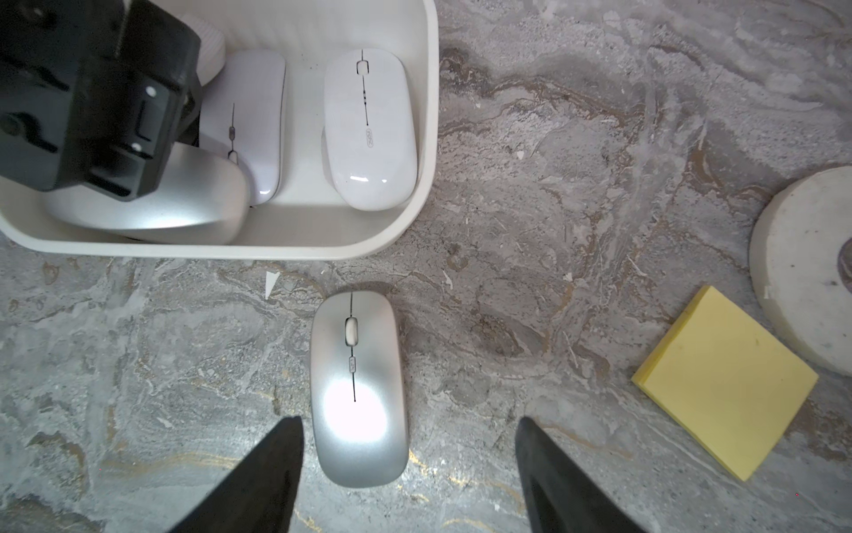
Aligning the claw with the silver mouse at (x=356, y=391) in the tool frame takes 3.2 centimeters to the left and 5.2 centimeters down.
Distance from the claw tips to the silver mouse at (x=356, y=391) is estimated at 8.7 centimeters.
